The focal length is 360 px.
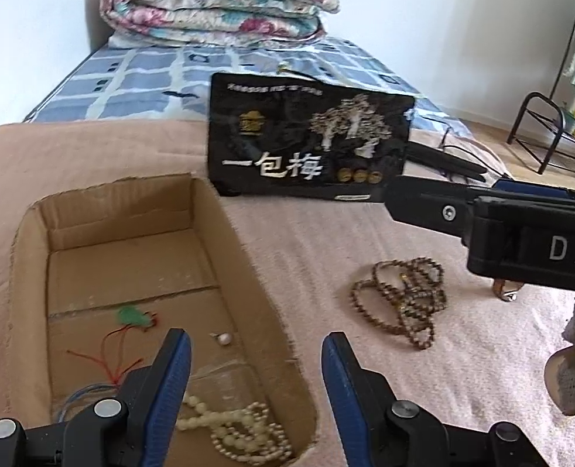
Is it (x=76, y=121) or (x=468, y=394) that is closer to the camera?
(x=468, y=394)

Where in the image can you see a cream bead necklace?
(246, 432)

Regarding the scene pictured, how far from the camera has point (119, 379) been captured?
0.23 m

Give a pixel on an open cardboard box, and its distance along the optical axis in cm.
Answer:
(221, 253), 30.1 cm

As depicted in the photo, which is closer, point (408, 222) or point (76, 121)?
point (408, 222)

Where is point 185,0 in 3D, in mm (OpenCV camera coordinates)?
(-291, -714, 899)

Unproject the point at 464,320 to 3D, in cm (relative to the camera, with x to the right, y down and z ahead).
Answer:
(18.3, 8.6, 33.2)

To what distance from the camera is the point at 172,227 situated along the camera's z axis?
0.34 m

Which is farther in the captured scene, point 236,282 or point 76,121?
point 76,121

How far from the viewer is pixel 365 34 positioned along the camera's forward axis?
60.56 inches

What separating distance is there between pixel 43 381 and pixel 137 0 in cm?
109.0

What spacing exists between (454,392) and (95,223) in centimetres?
36.1

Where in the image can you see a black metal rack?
(568,130)

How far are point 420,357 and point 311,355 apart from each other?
0.10m

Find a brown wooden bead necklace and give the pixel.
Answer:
(404, 296)

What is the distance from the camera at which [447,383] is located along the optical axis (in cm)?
27.4

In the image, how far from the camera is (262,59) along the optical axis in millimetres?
954

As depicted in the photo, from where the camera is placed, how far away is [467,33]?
1.58 meters

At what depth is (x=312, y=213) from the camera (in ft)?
1.37

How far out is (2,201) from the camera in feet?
1.11

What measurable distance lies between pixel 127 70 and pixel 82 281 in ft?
2.33
